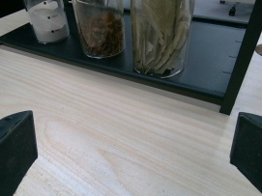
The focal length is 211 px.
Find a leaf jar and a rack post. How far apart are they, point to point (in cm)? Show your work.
Leaf jar: pixel (161, 29), depth ≈ 20.9 cm
Rack post: pixel (246, 50), depth ≈ 16.2 cm
Gap across the image ≈ 6.4 cm
Depth gap = 20.9 − 16.2 = 4.7 cm
Total distance = √(gap across the image² + depth gap²) = √(6.4² + 4.7²) = 7.9 cm
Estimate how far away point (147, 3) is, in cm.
19.9
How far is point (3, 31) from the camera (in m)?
0.432
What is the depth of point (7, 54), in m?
0.350
